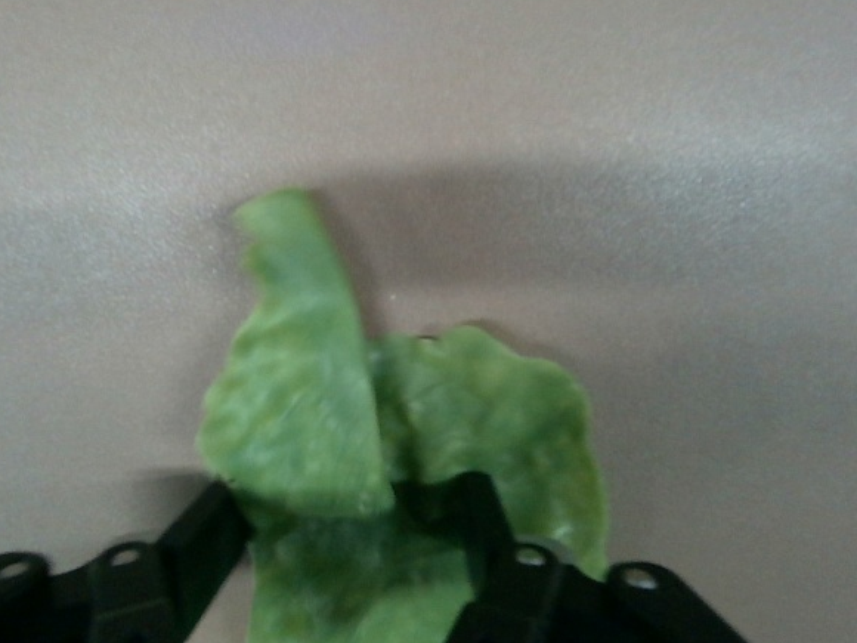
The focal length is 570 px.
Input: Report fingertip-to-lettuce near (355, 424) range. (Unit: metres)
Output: 0.046 m
